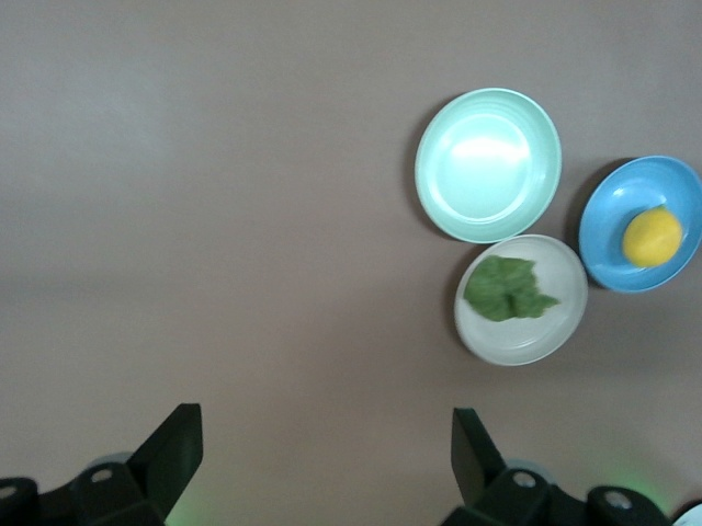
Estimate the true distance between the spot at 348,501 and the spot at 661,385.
That's roughly 21.9in.
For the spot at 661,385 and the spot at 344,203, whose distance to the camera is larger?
The spot at 661,385 is the farther one.
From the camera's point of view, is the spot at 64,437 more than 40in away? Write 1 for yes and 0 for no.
0
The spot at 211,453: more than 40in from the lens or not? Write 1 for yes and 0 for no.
0
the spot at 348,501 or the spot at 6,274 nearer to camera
The closer one is the spot at 6,274.
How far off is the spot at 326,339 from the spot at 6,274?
My estimate is 16.1in.
